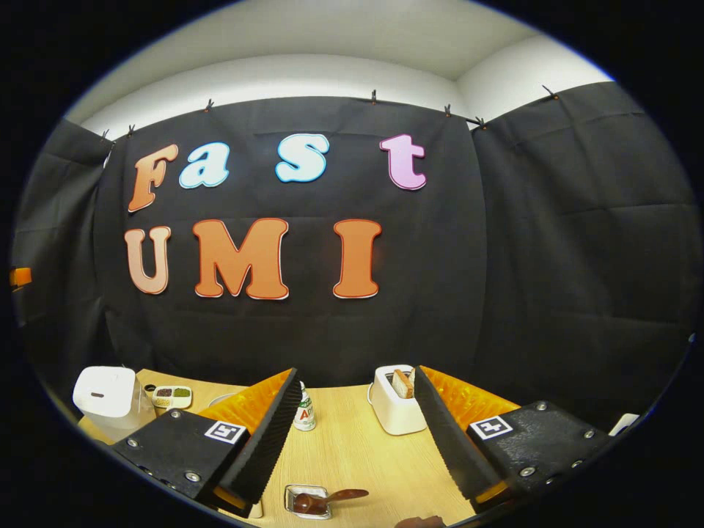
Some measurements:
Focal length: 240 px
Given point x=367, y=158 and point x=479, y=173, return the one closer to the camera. point x=367, y=158
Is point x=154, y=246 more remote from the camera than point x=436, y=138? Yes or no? no
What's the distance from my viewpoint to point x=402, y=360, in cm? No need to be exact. around 87 cm
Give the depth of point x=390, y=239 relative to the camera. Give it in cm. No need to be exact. around 83 cm
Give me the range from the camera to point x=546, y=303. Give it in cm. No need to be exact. around 66 cm
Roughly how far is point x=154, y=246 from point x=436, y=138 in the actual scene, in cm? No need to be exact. around 129 cm
